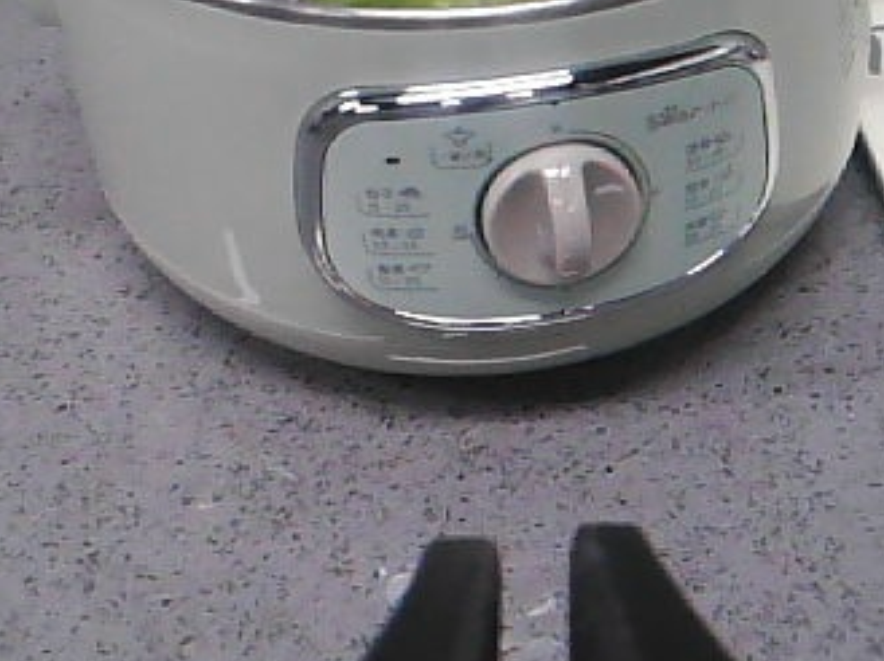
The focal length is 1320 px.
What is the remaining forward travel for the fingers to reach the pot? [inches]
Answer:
The approach depth from the fingertips to the pot is about 7.7 inches.
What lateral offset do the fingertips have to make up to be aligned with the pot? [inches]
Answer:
I need to move sideways to line up with the pot, and the move is 0.3 inches left.
